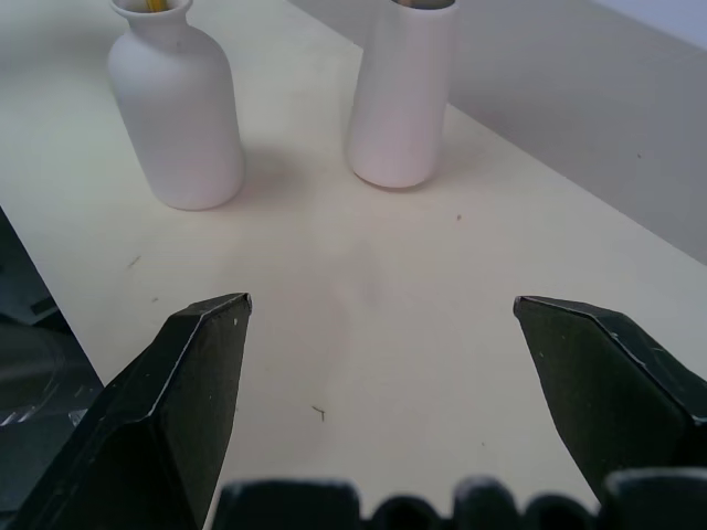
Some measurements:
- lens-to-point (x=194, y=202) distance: 0.328 meters
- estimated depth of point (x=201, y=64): 0.263 meters
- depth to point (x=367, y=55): 0.303 meters
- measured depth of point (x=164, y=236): 0.320 meters
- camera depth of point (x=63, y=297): 0.281 meters
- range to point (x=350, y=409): 0.253 meters
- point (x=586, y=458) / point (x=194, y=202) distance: 0.308 meters
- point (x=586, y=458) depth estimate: 0.077 meters
